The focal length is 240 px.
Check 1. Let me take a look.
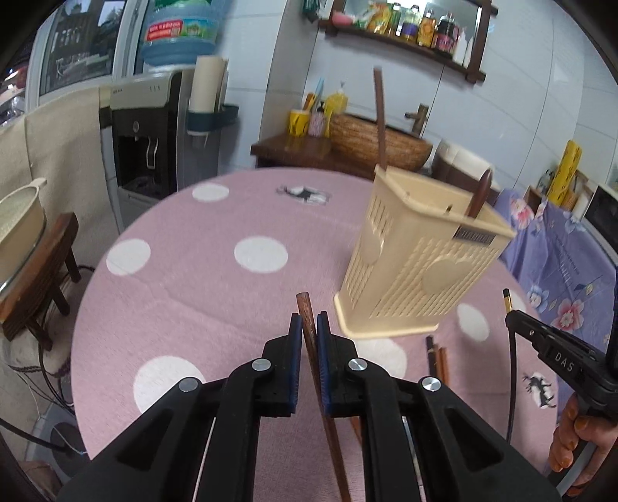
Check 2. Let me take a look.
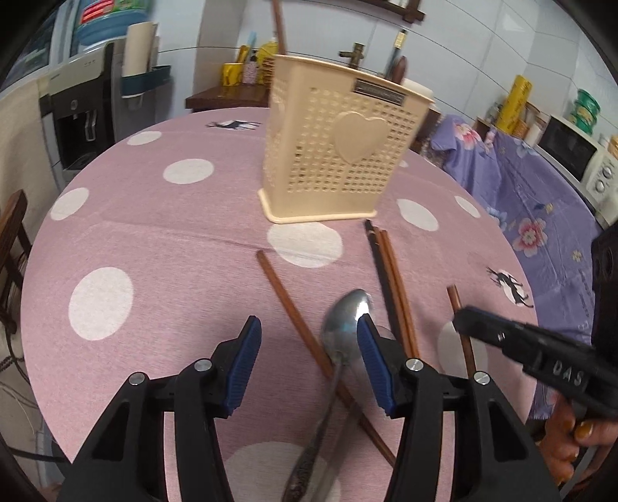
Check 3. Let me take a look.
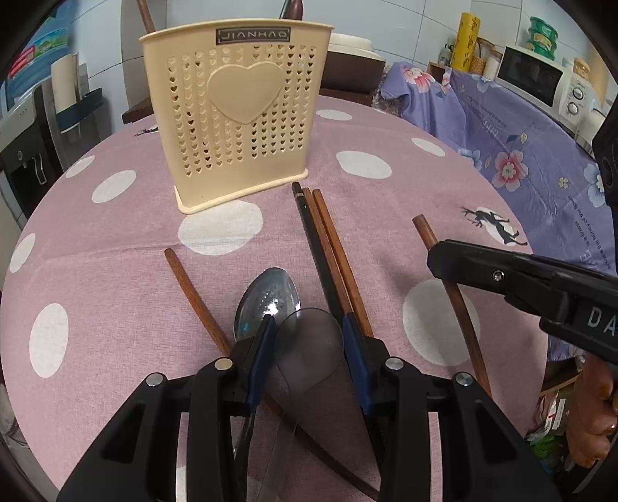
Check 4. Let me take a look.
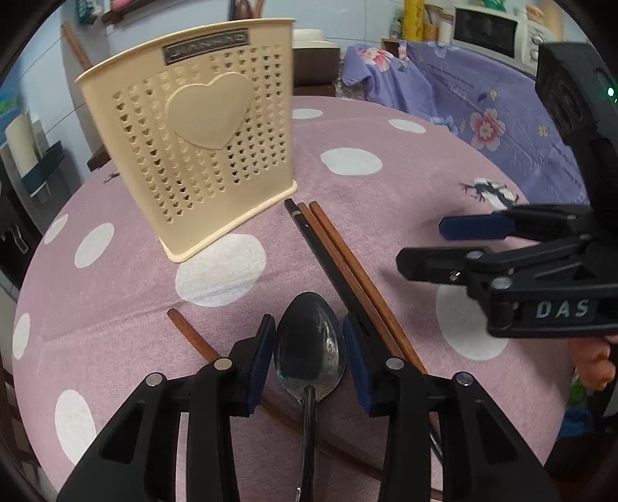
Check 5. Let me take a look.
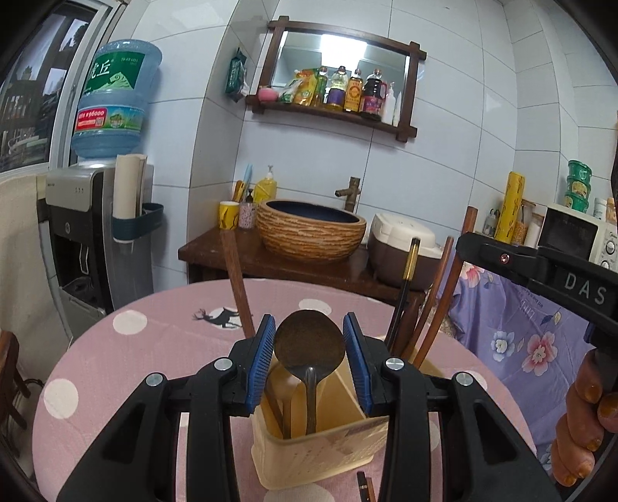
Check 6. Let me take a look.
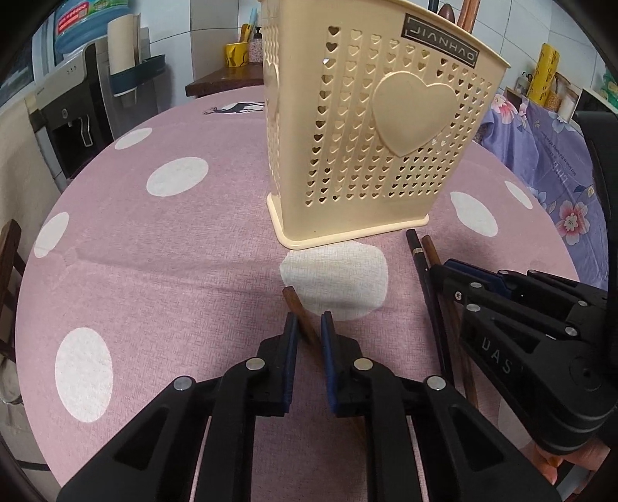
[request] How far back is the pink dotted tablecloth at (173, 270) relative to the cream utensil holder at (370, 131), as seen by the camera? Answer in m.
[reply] 0.042
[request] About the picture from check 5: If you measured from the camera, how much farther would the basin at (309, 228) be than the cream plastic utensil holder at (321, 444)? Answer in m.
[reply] 0.548
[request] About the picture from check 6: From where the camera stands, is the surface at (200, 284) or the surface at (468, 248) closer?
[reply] surface at (200, 284)
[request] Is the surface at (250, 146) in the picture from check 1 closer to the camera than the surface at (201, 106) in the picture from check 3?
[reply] no
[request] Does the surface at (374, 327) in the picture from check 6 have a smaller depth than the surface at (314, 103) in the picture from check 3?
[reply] yes
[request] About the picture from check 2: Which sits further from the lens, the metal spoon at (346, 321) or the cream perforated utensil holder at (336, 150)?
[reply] cream perforated utensil holder
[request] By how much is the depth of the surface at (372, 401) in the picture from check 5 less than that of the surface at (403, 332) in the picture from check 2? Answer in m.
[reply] 0.108
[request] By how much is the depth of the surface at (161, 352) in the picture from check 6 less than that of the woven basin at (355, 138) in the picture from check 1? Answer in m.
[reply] 0.538
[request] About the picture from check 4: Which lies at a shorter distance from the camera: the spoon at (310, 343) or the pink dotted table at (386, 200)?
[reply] spoon
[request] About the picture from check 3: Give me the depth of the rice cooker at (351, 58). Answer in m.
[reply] 0.460
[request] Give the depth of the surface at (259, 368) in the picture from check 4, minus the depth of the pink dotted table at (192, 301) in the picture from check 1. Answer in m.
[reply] -0.143
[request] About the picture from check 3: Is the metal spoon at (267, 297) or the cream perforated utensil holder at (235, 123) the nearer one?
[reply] metal spoon
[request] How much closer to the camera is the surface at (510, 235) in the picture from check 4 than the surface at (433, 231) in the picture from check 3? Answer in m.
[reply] 0.085
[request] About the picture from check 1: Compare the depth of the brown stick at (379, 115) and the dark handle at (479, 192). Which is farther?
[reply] dark handle
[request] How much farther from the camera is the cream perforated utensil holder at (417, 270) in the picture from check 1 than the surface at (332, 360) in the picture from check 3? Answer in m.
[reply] 0.057
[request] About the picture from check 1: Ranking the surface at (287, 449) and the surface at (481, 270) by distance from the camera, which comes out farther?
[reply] surface at (481, 270)
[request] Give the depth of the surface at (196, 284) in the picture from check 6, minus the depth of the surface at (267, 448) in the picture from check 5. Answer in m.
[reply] 0.038
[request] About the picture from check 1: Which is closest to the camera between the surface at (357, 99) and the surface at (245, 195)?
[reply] surface at (245, 195)
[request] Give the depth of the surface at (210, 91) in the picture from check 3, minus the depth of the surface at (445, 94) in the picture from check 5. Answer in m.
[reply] -0.702
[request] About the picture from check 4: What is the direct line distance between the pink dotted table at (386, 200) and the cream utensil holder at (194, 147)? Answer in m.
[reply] 0.162
